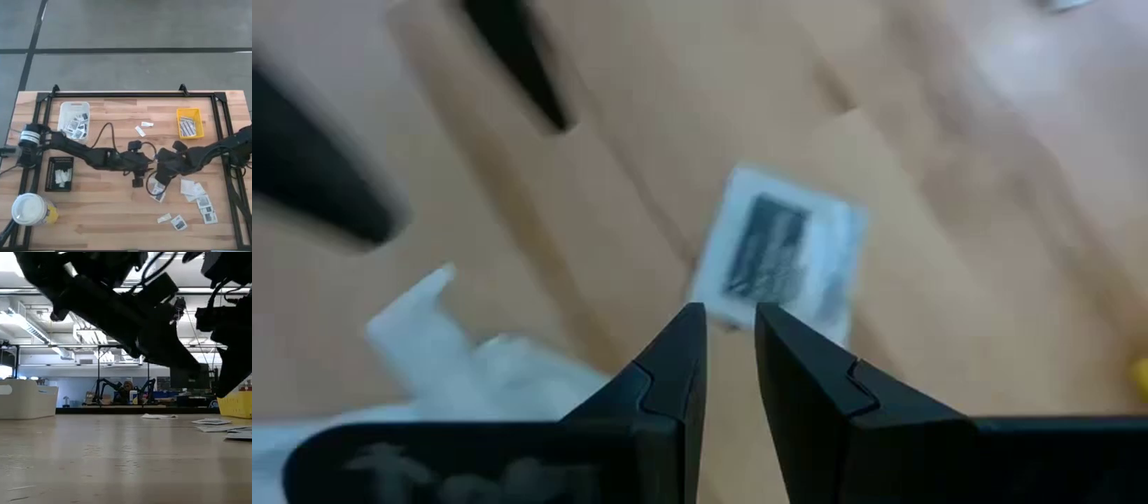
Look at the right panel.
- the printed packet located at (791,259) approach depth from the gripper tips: 5.0 cm.
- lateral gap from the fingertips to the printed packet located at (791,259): Right by 2.1 cm.
